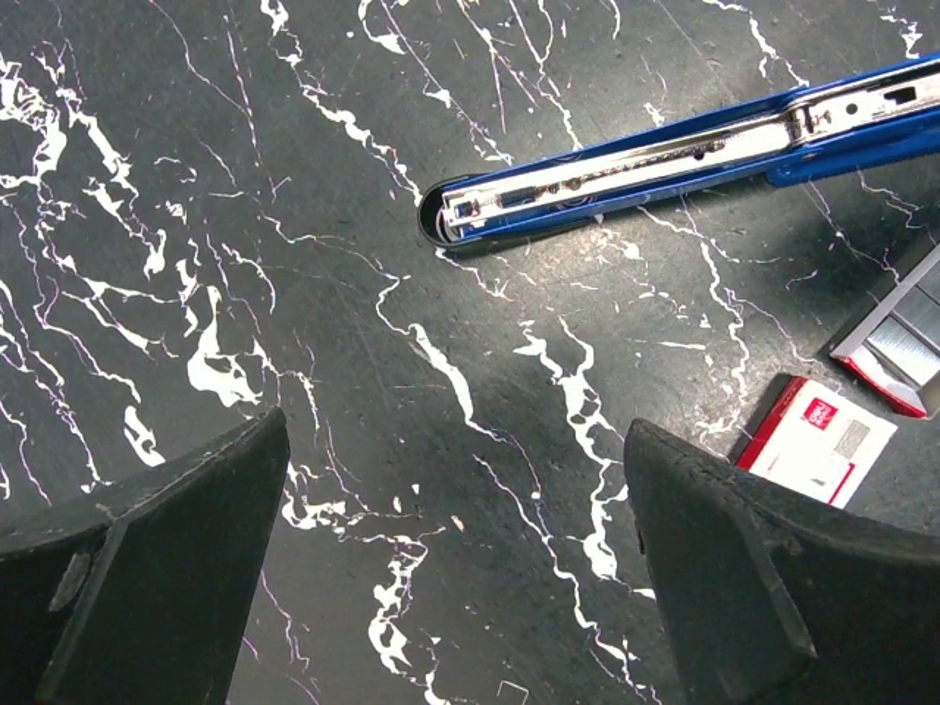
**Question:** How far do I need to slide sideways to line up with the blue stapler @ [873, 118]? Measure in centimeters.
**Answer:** It's 14.5 cm right.

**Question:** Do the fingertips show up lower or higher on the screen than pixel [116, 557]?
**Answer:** In the image, the fingertips appear higher than pixel [116, 557].

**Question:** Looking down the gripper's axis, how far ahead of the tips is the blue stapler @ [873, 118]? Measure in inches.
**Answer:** Approx. 4.4 in.

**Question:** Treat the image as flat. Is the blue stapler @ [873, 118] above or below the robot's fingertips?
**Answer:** In the image, the blue stapler @ [873, 118] is above the robot's fingertips.

